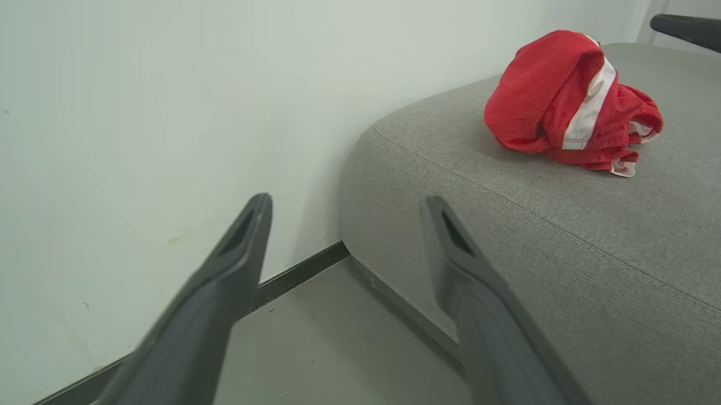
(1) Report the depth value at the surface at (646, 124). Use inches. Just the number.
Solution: 16.4
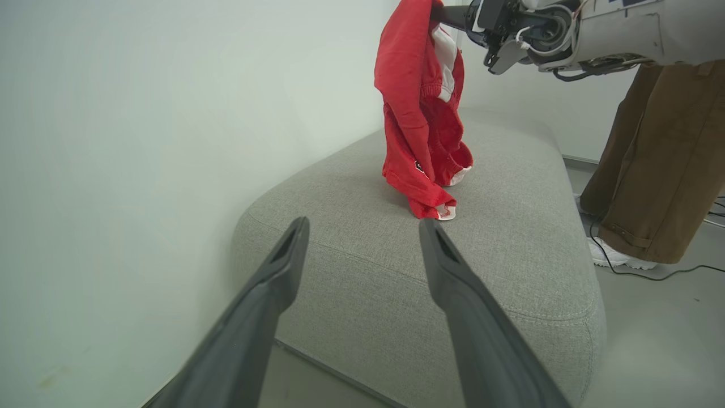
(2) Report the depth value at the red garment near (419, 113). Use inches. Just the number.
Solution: 13.8
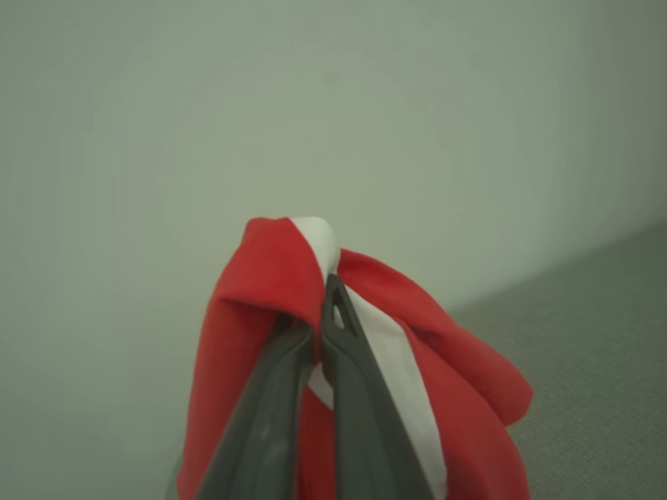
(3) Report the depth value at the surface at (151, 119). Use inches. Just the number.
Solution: 12.1
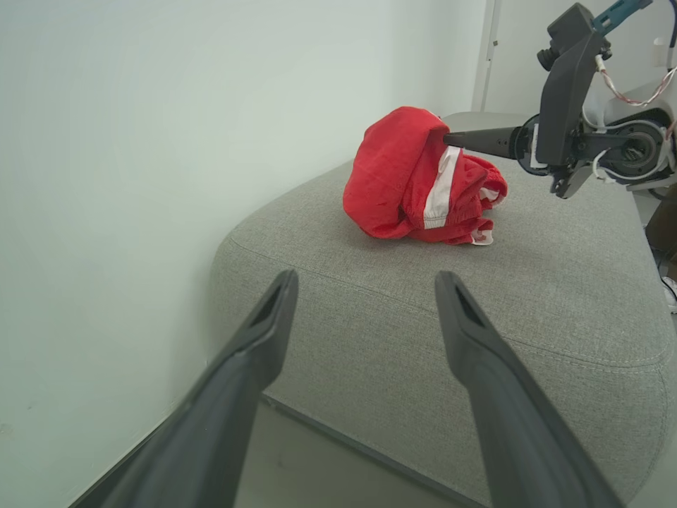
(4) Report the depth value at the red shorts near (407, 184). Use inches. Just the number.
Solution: 13.4
